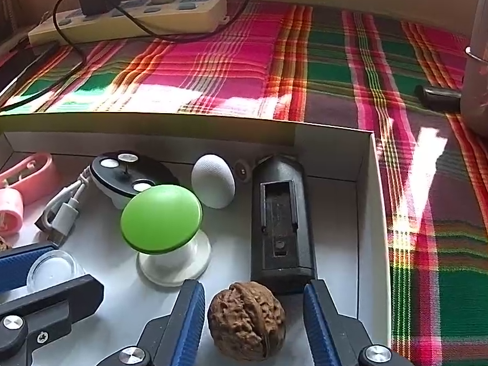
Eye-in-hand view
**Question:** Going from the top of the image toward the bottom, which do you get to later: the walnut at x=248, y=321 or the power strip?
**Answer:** The walnut

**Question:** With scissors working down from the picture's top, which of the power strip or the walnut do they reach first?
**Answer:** The power strip

